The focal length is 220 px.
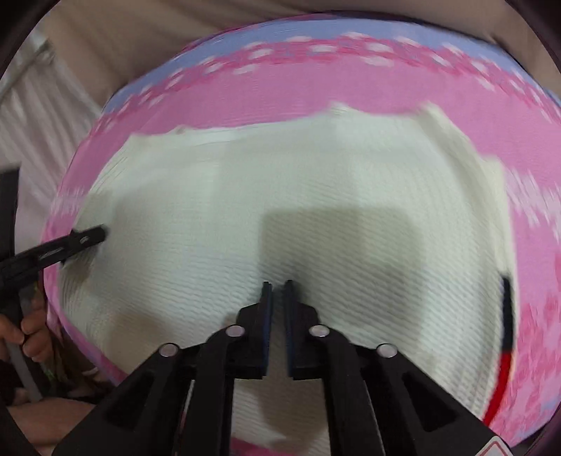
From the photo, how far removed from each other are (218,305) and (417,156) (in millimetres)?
196

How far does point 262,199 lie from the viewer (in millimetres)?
162

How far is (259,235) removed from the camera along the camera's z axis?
0.496 ft

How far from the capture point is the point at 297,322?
8.9 cm

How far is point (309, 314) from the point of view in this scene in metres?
0.094

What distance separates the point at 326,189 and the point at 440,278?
102 millimetres

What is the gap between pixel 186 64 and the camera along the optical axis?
0.372 m

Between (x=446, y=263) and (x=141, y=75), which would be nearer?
(x=446, y=263)

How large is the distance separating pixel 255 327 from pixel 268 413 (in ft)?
0.249

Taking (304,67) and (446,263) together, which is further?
(304,67)

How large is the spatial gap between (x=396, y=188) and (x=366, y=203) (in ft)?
0.094

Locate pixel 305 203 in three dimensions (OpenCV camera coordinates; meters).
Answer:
(0.017, -0.022, 0.151)

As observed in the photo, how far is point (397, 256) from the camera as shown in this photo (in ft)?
0.404

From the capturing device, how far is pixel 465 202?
0.124 metres

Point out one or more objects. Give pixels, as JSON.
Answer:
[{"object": "white curtain", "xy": [38, 112]}]

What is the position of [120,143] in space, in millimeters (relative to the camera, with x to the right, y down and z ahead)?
(-324, -184, 318)

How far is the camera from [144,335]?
0.455 ft

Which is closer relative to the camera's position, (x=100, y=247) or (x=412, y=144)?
(x=412, y=144)
